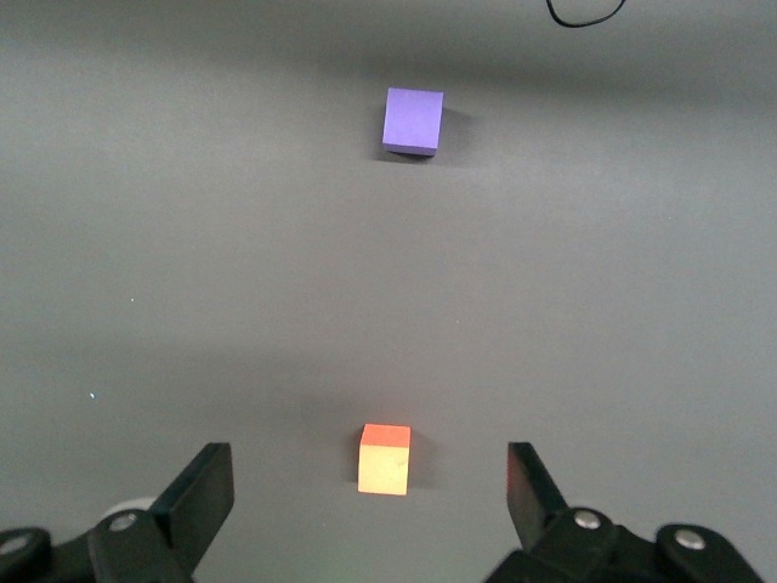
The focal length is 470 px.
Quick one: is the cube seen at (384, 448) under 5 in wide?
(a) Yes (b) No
a
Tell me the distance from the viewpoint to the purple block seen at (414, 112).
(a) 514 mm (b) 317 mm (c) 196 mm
a
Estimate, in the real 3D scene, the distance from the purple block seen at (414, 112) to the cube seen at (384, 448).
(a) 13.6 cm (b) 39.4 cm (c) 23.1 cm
b
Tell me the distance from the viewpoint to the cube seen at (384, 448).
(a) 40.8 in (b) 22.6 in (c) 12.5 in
b
